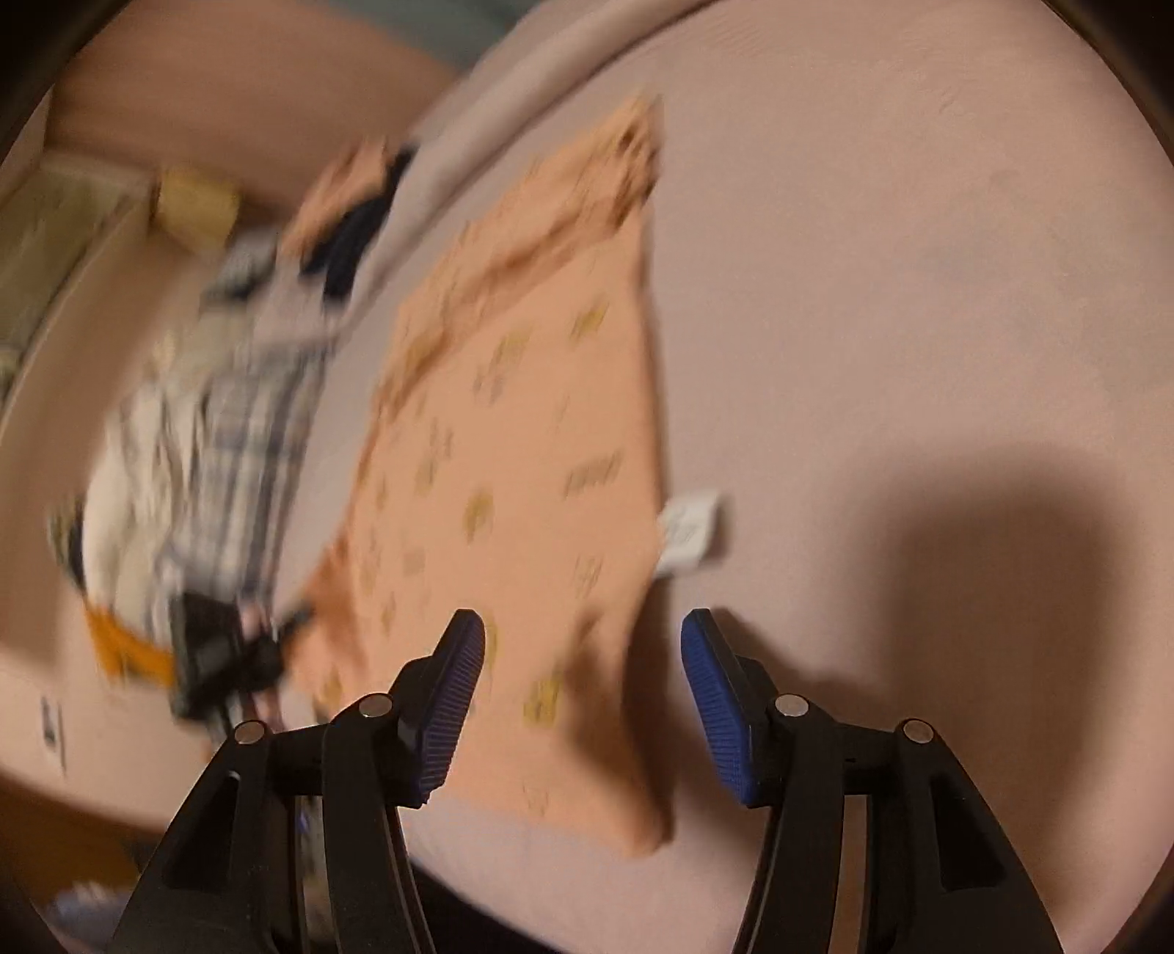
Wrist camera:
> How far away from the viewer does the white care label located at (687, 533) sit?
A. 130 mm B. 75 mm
A
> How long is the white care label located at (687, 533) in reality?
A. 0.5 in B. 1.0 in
B
